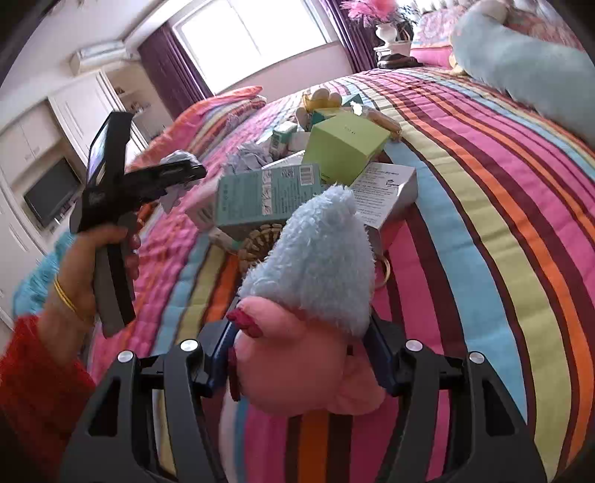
(1) what depth is the teal box seen at (266, 195) at
Round it.
Solution: approx. 0.17 m
(2) Which is the closer of the two, the grey box seen at (386, 189) or the spot at (183, 142)?
Solution: the grey box seen at (386, 189)
(3) Which is nearer to the camera, would you say: the fluffy blue cap seen at (316, 268) or the spot at (283, 164)?
Solution: the fluffy blue cap seen at (316, 268)
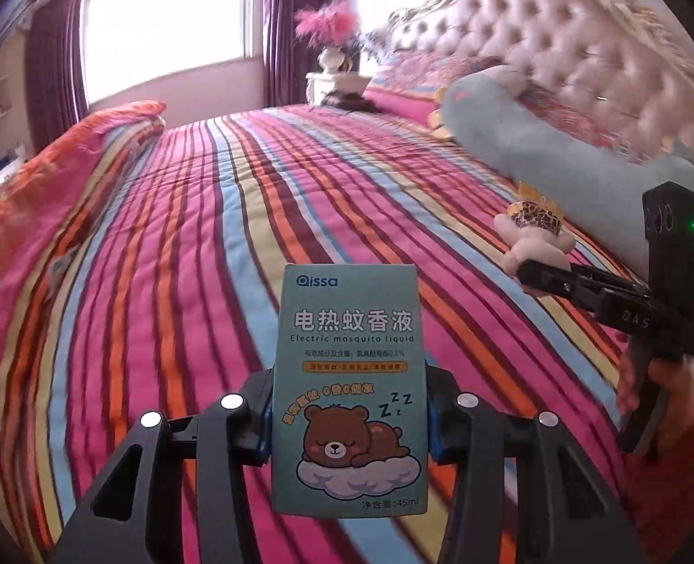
(4) what depth is the vase seen at (331, 59) at
Round it.
Solution: approx. 1.43 m
(5) Which is the closer of the two, the spot at (584, 340) or the teal mosquito-liquid box seen at (350, 387)?
Solution: the teal mosquito-liquid box seen at (350, 387)
(6) Which is nearer to the camera, would you say: the plush toy seen at (533, 241) or the long blue-grey plush pillow seen at (556, 135)?
Solution: the plush toy
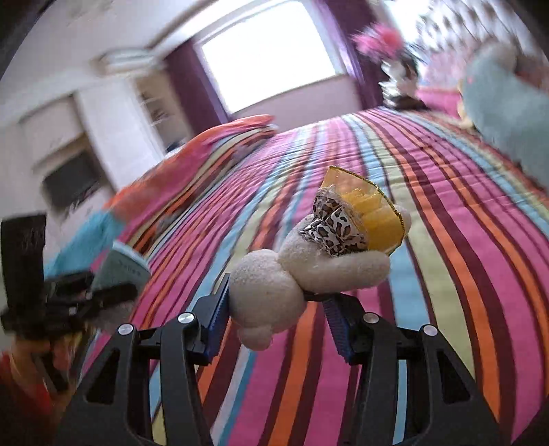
(7) what depth is the box seen at (122, 271) at
Round it.
Solution: approx. 0.14 m
(8) Which is the closer of the two, the small white plush toy seen at (302, 271) or the spot at (431, 225)?
Solution: the small white plush toy seen at (302, 271)
(9) Which is nearer to the camera, would you say: the spot at (132, 159) or the spot at (343, 320)?
Solution: the spot at (343, 320)
